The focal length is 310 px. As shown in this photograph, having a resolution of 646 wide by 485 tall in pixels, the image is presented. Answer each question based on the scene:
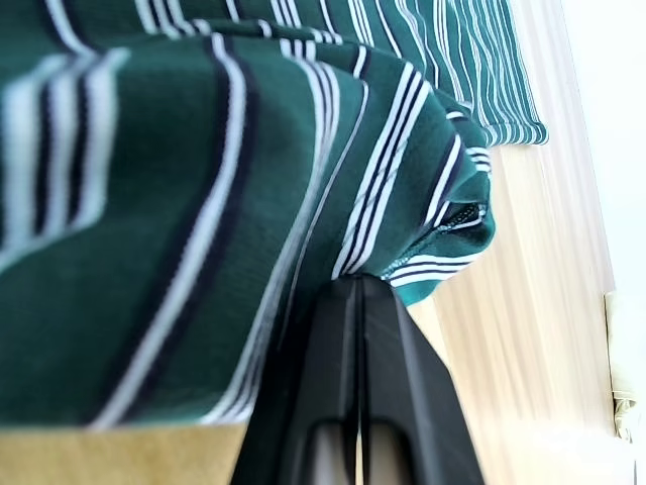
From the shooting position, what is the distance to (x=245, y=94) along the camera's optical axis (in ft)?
0.225

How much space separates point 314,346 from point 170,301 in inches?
1.28

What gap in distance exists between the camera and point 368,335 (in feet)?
0.209

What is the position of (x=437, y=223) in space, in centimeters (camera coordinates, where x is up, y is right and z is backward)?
(1.2, 3.8, -10.6)

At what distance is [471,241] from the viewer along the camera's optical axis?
0.397 ft

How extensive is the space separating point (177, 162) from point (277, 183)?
0.021 meters

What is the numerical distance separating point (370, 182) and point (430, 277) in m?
0.047

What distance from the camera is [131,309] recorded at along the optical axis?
0.210ft

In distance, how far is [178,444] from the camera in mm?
84

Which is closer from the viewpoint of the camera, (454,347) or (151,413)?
(151,413)

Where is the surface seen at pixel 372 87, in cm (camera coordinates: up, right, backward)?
(5.0, 1.3, -9.0)

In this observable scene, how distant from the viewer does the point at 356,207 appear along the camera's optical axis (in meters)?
0.088

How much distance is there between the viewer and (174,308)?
6.7 centimetres

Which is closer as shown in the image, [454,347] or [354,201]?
[354,201]

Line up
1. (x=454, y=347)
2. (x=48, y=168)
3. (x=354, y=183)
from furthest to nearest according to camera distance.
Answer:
(x=454, y=347), (x=354, y=183), (x=48, y=168)

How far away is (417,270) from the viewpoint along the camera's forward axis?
11.0 centimetres

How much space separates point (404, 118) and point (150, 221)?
0.244 ft

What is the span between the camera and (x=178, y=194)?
65 mm

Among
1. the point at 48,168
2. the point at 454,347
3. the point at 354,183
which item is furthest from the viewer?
the point at 454,347

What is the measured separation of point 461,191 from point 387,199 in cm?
3.2

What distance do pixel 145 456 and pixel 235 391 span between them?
3.4cm

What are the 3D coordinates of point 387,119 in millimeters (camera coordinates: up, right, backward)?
(40, 17, -90)

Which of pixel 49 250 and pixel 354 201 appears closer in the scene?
pixel 49 250
